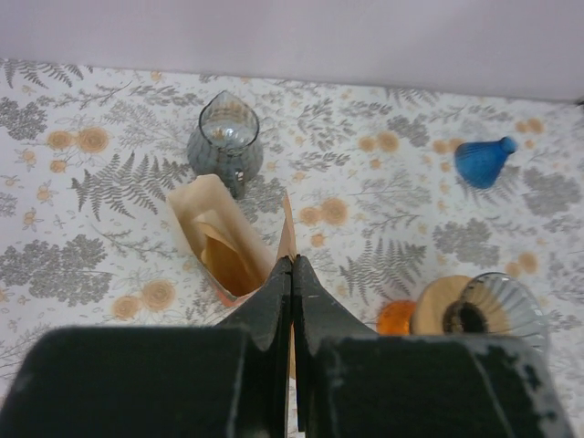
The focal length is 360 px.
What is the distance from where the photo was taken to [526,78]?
0.700m

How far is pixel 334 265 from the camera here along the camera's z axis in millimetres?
533

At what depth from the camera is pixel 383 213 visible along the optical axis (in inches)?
22.88

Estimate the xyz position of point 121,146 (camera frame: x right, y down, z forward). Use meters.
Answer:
(-0.250, -0.105, 0.506)

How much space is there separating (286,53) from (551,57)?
1.628 ft

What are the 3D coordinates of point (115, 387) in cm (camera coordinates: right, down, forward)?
(-1.6, 1.4, 3.1)

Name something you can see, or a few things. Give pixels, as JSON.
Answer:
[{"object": "small glass pitcher", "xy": [224, 137]}]

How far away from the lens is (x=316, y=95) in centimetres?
61.7

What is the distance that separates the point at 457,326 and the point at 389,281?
0.159 meters

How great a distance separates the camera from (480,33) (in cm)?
56.9

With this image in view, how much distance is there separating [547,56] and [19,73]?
86.6 cm

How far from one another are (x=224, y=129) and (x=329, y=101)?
228mm

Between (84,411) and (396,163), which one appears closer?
(84,411)

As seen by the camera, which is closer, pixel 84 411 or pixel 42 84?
pixel 84 411

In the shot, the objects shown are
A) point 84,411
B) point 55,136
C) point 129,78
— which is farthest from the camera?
point 129,78

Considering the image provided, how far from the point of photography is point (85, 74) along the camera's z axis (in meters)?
0.525

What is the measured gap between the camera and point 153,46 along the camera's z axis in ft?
1.677

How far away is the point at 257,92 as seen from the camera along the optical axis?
0.589 metres
